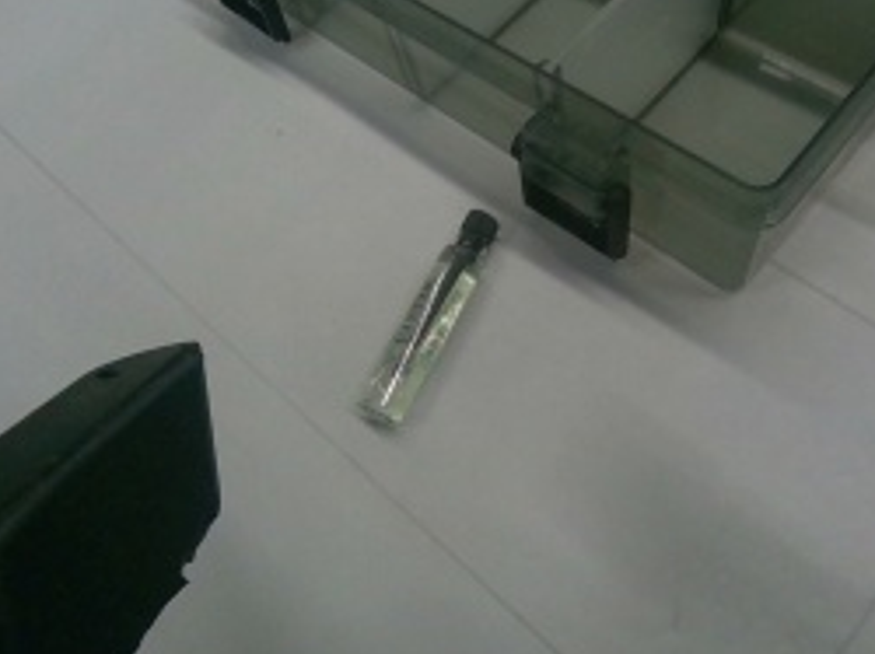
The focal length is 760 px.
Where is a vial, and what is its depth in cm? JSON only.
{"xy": [425, 323], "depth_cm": 17.1}
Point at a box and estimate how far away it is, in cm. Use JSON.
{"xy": [610, 19], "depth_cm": 14.9}
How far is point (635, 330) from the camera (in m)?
0.17
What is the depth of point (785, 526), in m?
0.14
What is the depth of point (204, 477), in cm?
8.7
